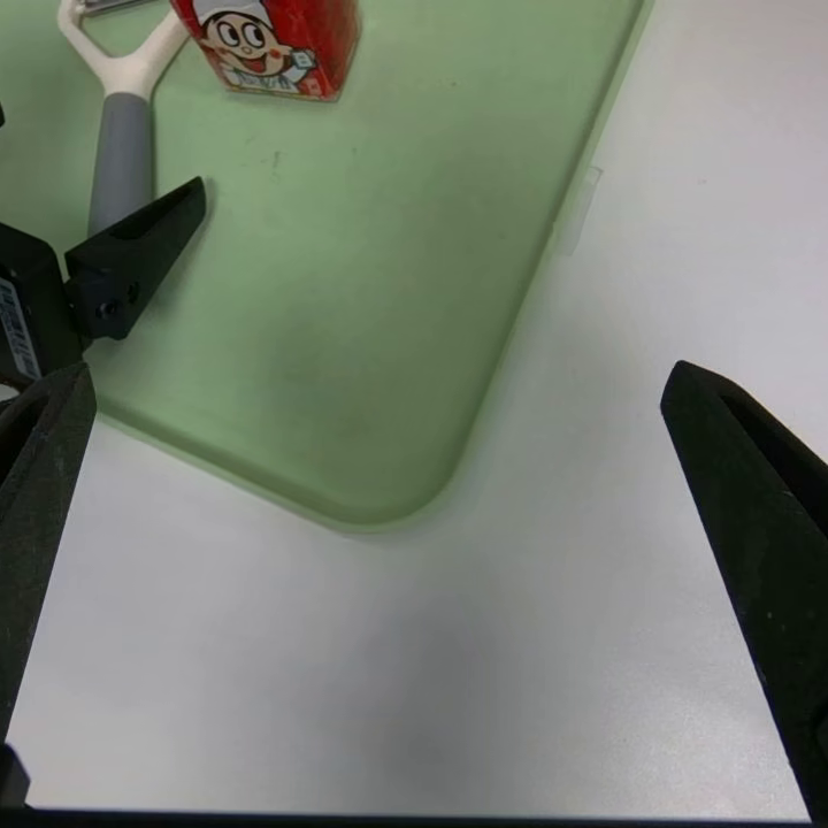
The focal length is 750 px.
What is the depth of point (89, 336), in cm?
23.3
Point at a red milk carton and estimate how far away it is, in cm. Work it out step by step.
Position in the image: (277, 44)
Edges: (204, 50), (353, 50)
Apparent size = 353 − 204 = 149 px
Real size ≈ 5.2 cm
Depth = focal length × real size / apparent size = 750 × 5.2 / 149 = 26.2 cm
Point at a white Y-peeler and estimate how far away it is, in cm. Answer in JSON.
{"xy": [129, 73], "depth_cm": 28.6}
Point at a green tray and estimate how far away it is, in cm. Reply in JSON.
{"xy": [303, 363], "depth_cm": 26.2}
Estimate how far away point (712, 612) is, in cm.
21.3
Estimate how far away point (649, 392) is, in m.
0.227
